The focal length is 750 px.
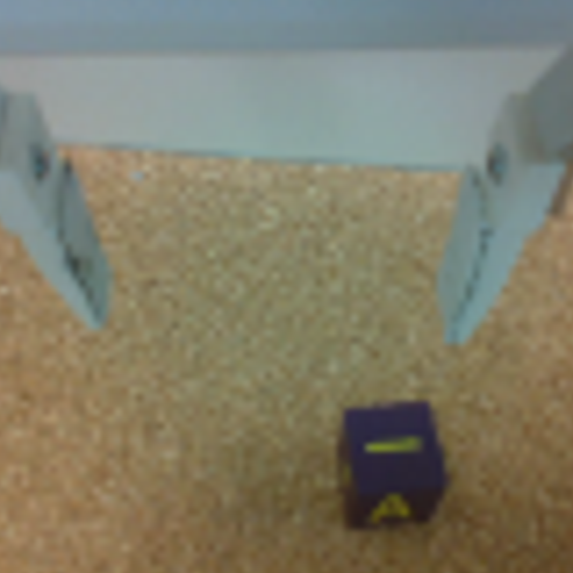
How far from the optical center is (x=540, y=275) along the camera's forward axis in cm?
37.8

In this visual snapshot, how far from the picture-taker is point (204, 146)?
0.42 meters

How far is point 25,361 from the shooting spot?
0.34 m

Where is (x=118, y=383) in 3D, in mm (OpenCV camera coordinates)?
(-74, 43, 332)

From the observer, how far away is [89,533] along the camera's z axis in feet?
0.95

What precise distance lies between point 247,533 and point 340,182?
202 mm

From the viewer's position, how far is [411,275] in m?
0.38

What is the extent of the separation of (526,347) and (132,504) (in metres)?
0.19

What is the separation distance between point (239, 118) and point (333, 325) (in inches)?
5.20

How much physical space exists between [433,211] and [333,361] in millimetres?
113

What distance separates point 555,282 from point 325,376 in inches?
5.08

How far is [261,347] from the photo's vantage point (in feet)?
1.14

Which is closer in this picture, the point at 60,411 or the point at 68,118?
the point at 60,411

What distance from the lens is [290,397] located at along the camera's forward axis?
331 millimetres

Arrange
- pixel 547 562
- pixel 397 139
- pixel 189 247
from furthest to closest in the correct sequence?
pixel 397 139 → pixel 189 247 → pixel 547 562

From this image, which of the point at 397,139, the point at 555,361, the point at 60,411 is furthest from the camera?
the point at 397,139

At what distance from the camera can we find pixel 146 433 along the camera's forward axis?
12.51 inches

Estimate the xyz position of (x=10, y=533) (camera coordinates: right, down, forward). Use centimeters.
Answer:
(-10.5, 9.4, 29.0)

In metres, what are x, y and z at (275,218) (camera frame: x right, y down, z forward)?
(-0.006, -0.036, 0.398)

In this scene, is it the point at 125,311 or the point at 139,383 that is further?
the point at 125,311

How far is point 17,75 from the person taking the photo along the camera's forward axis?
15.64 inches

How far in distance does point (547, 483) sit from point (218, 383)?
14.4cm
